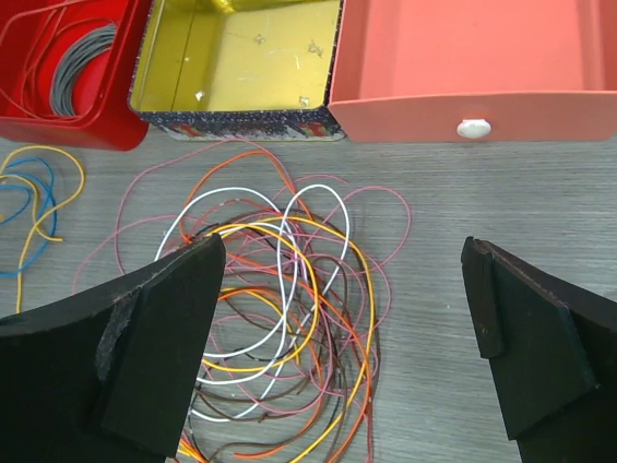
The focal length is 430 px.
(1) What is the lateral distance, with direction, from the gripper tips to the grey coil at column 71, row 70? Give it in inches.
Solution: The lateral offset of the grey coil at column 71, row 70 from the gripper fingertips is 10.9 inches to the left.
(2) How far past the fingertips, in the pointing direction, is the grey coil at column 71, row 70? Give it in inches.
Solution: The gripper's remaining advance to be level with the grey coil at column 71, row 70 is 11.3 inches.
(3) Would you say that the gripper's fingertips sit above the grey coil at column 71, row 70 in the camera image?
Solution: No.
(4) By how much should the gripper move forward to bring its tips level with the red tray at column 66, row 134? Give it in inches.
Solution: In the pointing direction, the distance still to close between the jaws and the red tray at column 66, row 134 is 7.7 inches.
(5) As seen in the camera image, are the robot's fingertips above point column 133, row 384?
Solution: Yes.
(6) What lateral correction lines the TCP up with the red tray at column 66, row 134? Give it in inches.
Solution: The arm's lateral step to align the jaws with the red tray at column 66, row 134 is 9.7 inches to the left.
